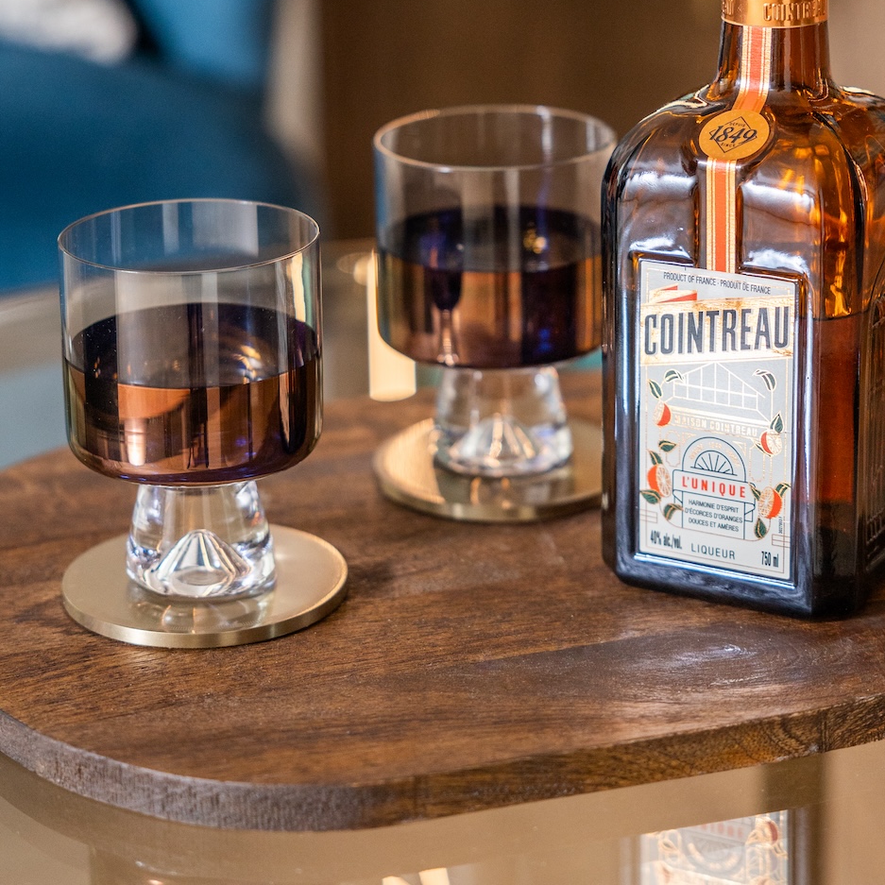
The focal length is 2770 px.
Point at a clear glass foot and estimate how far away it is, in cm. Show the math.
Pixel: (201, 543)
Opposite edges: (128, 536), (272, 550)
Size in pixels = sqrt((272 - 128)^2 + (550 - 536)^2) = 145 px
True size: about 4.7 cm
Distance from the camera = focal length * true size / size in pixels = 2770 * 4.7 / 145 = 89.8 cm
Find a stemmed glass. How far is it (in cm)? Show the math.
Pixel: (194, 382)
Opposite edges: (181, 624), (185, 200)
Size in pixels = sqrt((185 - 181)^2 + (624 - 200)^2) = 424 px
True size: about 13.4 cm
Distance from the camera = focal length * true size / size in pixels = 2770 * 13.4 / 424 = 87.5 cm
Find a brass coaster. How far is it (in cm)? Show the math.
Pixel: (207, 622)
Opposite edges: (66, 606), (344, 587)
Size in pixels = sqrt((344 - 66)^2 + (606 - 587)^2) = 279 px
True size: about 9.0 cm
Distance from the camera = focal length * true size / size in pixels = 2770 * 9.0 / 279 = 89.4 cm
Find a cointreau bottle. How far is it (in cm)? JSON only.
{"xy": [773, 300], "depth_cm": 86.2}
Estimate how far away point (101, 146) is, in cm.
167.9
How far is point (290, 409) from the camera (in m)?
0.877
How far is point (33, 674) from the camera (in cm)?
86.3
